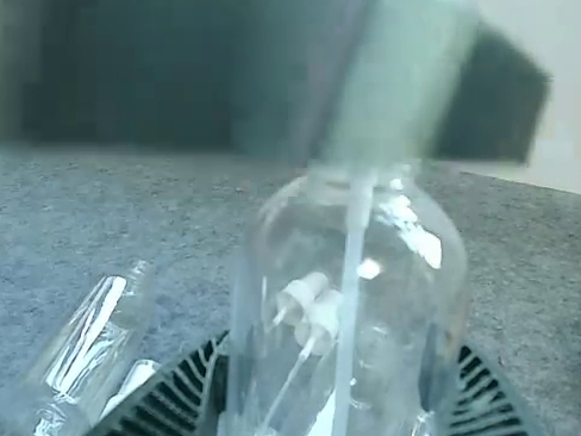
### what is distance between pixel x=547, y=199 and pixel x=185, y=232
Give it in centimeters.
about 27.8 centimeters

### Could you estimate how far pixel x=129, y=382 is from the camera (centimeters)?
about 26.5 centimeters

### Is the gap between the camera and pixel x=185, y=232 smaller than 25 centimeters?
no

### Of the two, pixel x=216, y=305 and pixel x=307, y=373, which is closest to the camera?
pixel x=307, y=373

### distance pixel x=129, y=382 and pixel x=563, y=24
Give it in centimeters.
about 36.4 centimeters

